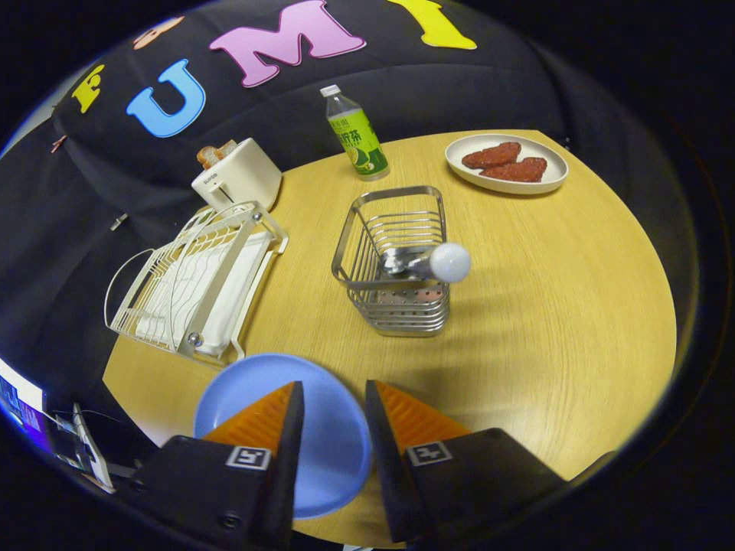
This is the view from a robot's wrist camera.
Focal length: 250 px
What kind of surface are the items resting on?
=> A light wooden tabletop
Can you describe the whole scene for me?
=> A wooden table holds a metal wire basket with a white-ended object in it, a drink bottle, a toaster, a dish rack and an oval dish with two reddish-brown pieces of food. A round blue plate sits close to the gripper. Behind the table is dark fabric with large colourful letters on it.
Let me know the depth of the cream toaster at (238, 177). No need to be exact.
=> approximately 40 cm
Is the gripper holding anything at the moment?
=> No, its jaws are open above a blue plate and nothing appears to be gripped.
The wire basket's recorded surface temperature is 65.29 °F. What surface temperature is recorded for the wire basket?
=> 65.29 °F
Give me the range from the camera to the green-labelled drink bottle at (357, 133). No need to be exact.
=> approximately 34 cm
